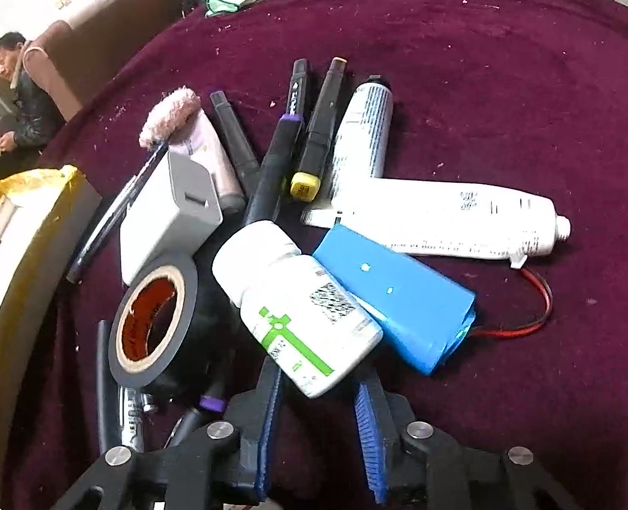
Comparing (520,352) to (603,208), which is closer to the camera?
(520,352)

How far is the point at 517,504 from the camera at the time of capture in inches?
1.93

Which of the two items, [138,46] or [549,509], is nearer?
[549,509]

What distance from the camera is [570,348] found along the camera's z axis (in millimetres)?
112

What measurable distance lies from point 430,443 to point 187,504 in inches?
2.31

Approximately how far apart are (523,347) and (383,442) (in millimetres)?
85

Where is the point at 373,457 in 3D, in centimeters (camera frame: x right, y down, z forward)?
(1.5, 5.1, 7.5)

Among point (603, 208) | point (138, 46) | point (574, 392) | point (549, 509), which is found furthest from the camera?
point (138, 46)

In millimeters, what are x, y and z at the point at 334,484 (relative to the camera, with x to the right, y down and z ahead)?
(8, 87, 107)

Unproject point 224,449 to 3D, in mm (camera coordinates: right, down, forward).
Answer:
(-22, 47, 70)

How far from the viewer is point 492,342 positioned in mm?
124

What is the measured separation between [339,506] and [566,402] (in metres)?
0.102

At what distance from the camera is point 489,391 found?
0.114 m

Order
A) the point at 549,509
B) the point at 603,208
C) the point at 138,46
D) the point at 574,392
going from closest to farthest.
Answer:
the point at 549,509 < the point at 574,392 < the point at 603,208 < the point at 138,46

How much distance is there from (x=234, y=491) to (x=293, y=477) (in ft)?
0.195

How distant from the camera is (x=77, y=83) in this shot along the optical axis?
947 millimetres

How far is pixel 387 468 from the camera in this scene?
0.223 feet

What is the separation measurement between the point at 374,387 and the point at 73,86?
144.0 centimetres

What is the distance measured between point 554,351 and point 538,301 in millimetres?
24

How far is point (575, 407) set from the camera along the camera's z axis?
98 millimetres

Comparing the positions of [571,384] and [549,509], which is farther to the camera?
[571,384]

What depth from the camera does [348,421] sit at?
12.1cm

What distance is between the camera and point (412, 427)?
0.077 meters
